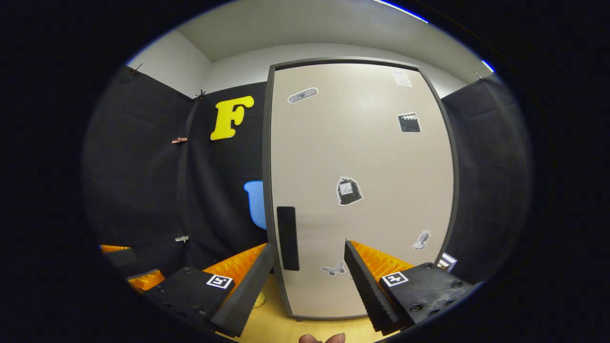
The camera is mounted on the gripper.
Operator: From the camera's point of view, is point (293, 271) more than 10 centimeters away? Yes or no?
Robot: Yes
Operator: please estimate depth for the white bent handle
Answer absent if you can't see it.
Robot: absent
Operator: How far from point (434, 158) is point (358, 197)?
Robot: From point (358, 197) to point (434, 158) it is 18.0 centimeters.
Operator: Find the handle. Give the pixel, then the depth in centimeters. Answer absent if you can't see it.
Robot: (288, 237), 26.3 centimeters
